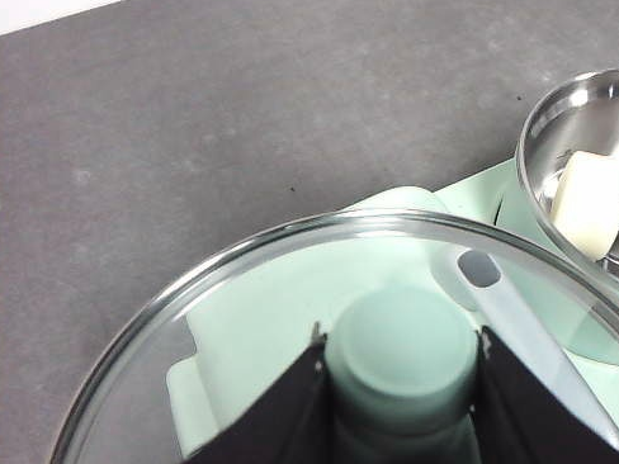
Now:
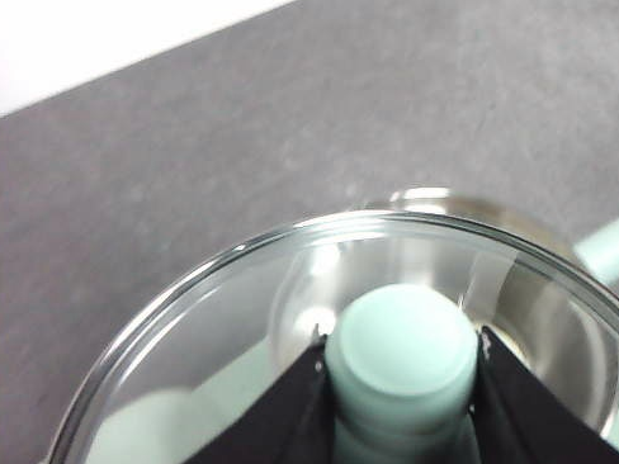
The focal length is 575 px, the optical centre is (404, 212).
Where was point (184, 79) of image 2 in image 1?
out of view
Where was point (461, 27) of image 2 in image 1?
out of view
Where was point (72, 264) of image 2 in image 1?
[313, 95]
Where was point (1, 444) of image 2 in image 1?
[262, 215]
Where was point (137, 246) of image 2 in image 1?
[363, 90]
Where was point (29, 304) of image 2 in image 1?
[281, 119]
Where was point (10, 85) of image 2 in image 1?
out of view
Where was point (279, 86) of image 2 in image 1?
out of view
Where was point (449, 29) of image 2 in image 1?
out of view
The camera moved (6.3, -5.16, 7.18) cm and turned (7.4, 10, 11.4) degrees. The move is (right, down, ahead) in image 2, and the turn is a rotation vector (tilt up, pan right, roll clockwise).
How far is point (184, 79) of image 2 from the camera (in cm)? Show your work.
Match in image 1: out of view, so can't triangulate
Depth ≈ 58.6 cm
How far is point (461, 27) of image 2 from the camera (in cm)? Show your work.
Match in image 1: out of view, so can't triangulate
Depth ≈ 69.3 cm
